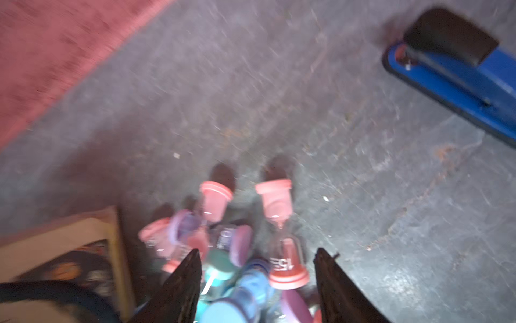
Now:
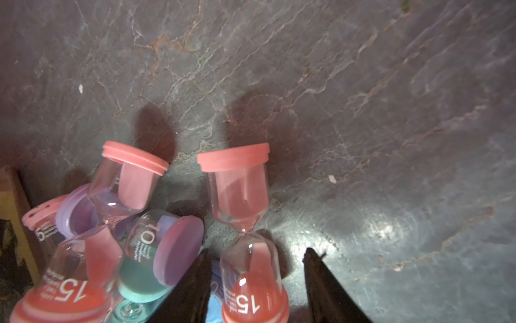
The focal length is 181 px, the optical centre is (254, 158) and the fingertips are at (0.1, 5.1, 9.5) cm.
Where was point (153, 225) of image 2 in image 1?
[226, 228]
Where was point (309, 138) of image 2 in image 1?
[311, 177]
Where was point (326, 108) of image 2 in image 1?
[318, 162]
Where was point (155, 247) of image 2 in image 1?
[231, 238]
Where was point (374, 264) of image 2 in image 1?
[356, 247]
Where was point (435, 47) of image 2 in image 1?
[362, 134]
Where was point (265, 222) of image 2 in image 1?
[290, 228]
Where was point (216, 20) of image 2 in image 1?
[260, 122]
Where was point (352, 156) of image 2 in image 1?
[334, 186]
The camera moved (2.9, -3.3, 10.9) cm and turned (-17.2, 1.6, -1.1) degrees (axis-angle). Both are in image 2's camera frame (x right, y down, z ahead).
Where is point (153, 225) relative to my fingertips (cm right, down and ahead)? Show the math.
In image 1: (226, 228)
Lens distortion: small
Corrected for the turn = (226, 228) rotated by (17.2, -1.6, 1.1) degrees = (222, 170)
Disparity in x = 222 − 153 = 69 px
Pixels from centre = 222 − 254 = -32 px
Depth = (focal length × move right − pixels from centre × move ahead) ÷ disparity = (181 × 2.9 − (-32) × 10.9) ÷ 69 = (524.9 − (-348.8)) ÷ 69 = 873.7 ÷ 69 = 12.7 cm
Right of the camera ≈ -7.2 cm
Down from the camera ≈ 4.4 cm
Offset = (right, down, depth) − fingertips = (-7.2, 4.4, 12.7) − (0.1, 5.1, 9.5) = (-7.3, -0.7, 3.2) cm
Is that point where the fingertips would close? no
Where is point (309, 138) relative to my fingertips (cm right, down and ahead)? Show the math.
In image 1: (311, 177)
Lens distortion: small, but non-square pixels can throw off triangulation
Depth ≈ 12.0 cm
Right of the camera = (x − centre x) × depth ÷ focal length = (309 − 254) × 12.0 ÷ 181 = 3.6 cm
Down from the camera = (y − centre y) × depth ÷ focal length = (138 − 158) × 12.0 ÷ 181 = -1.3 cm
Offset = (right, down, depth) − fingertips = (3.6, -1.3, 12.0) − (0.1, 5.1, 9.5) = (3.5, -6.4, 2.5) cm
Is that point where the fingertips would close? no
